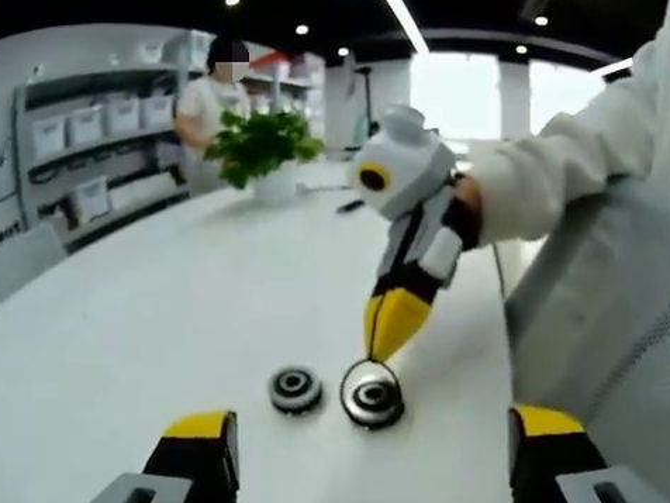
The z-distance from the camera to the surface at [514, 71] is 349.4 centimeters.
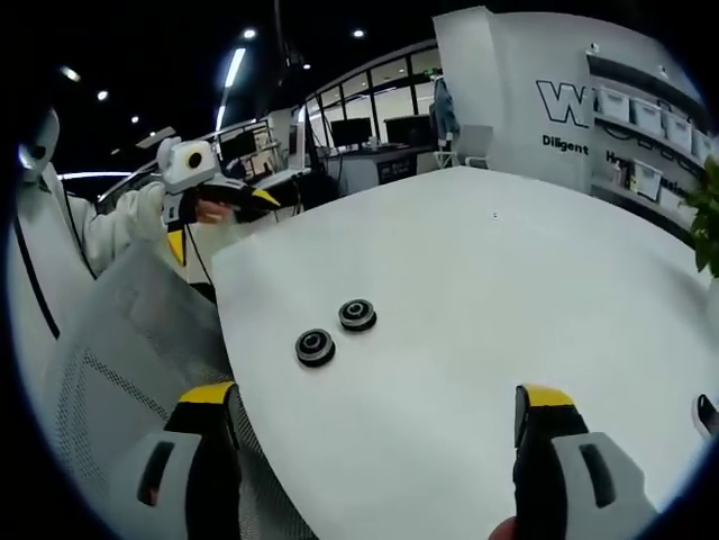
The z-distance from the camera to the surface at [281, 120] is 387.5 centimeters.
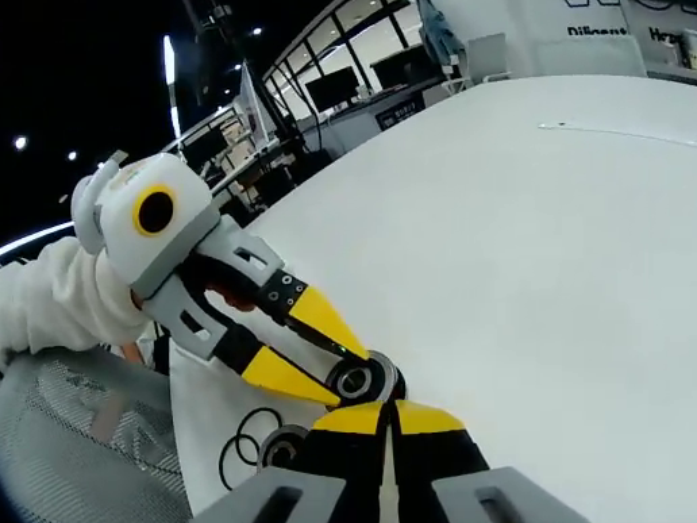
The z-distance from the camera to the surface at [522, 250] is 16.8 centimeters.
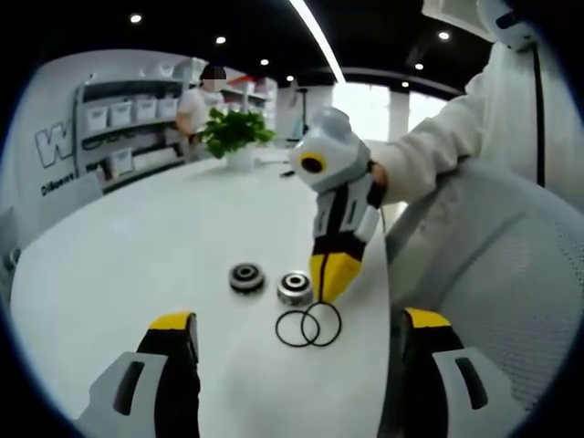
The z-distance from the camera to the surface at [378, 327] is 16.7 centimeters.
